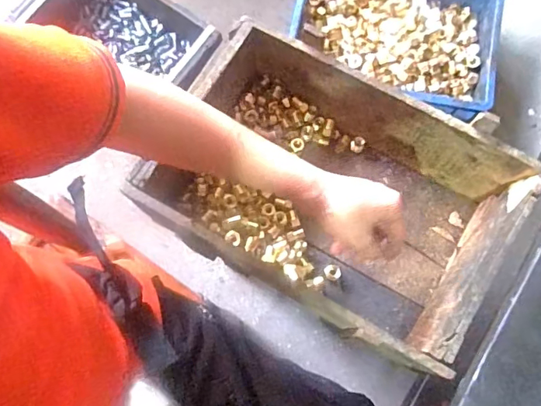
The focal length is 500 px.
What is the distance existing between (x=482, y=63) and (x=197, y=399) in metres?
0.859

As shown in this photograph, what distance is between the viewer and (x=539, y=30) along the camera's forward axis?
1126 millimetres

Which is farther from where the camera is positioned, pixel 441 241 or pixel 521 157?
pixel 441 241

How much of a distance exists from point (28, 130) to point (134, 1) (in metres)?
0.864

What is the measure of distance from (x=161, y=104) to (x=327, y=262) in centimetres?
31.7

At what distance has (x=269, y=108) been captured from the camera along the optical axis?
617 mm

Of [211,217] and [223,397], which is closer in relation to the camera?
[223,397]

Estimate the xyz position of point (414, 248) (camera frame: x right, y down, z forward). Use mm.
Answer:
(178, 57, 612)

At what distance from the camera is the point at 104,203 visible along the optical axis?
40.85 inches

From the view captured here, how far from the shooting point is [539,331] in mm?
391

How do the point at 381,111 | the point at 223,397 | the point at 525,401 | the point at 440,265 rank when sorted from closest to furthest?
the point at 525,401 < the point at 223,397 < the point at 381,111 < the point at 440,265

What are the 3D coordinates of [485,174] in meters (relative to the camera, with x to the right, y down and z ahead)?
(0.239, -0.032, 0.548)

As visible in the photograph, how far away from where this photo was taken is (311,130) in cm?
63.8

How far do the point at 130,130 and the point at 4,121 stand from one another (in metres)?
0.143

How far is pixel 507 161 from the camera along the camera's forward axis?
50.3cm

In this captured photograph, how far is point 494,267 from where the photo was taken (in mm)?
452

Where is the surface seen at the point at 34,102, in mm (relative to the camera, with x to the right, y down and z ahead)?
(-124, -53, 262)

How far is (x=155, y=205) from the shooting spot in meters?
0.482

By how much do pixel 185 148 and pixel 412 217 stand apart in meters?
0.337

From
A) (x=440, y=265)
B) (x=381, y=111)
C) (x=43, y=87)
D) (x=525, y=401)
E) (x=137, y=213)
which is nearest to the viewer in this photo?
(x=43, y=87)

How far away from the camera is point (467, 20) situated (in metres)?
1.078

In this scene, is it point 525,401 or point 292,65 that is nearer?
point 525,401

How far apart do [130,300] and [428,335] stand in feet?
0.954
